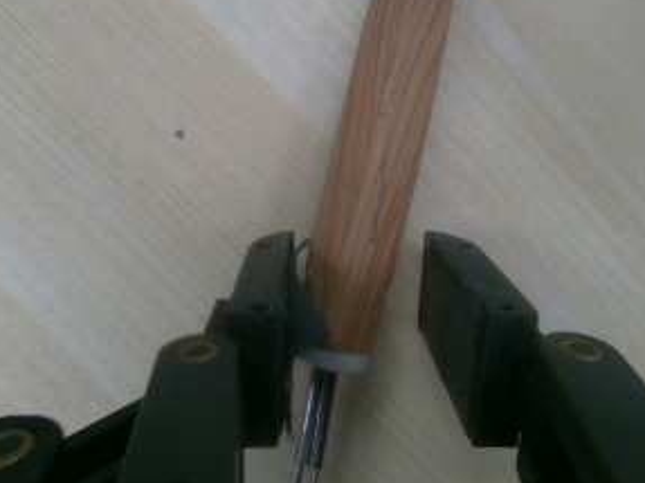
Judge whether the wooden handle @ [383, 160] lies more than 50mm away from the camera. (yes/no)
Yes

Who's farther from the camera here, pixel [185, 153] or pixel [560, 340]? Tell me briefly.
Farther: pixel [185, 153]

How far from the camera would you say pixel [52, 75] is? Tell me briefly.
I'd estimate 115mm.

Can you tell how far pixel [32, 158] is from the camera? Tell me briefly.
About 117mm from the camera.

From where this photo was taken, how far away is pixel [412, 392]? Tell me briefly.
About 122mm from the camera.

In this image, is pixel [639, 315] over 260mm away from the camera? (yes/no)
No

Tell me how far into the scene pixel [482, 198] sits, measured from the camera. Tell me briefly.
That's 117mm.

